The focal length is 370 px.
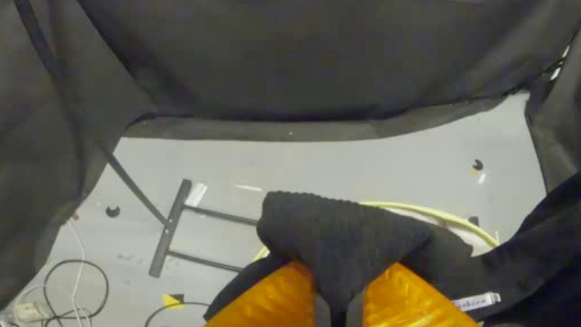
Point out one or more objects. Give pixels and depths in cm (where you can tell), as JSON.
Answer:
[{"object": "grey floor", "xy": [339, 170], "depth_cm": 108.0}, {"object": "black garment", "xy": [339, 238]}]

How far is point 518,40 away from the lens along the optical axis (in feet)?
2.816

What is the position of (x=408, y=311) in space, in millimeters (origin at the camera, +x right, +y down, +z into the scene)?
(33, 54, 99)

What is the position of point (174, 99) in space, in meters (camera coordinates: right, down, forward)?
(-0.363, -0.210, 1.070)

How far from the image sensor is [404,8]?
30.21 inches

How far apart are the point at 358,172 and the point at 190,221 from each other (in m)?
0.518

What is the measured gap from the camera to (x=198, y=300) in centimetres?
88.5

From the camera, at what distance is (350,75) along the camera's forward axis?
0.984 meters

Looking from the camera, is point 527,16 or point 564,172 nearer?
point 527,16

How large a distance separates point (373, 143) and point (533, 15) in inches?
26.49

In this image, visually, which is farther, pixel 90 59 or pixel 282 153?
pixel 282 153

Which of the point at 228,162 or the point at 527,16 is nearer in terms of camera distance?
the point at 527,16

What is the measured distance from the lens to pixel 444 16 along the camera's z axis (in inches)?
30.73

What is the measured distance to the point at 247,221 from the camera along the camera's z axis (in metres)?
1.007

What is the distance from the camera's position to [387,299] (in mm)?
107

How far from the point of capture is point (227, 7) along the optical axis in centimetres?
77.3

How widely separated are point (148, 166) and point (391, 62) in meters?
0.843

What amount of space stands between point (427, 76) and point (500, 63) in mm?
249
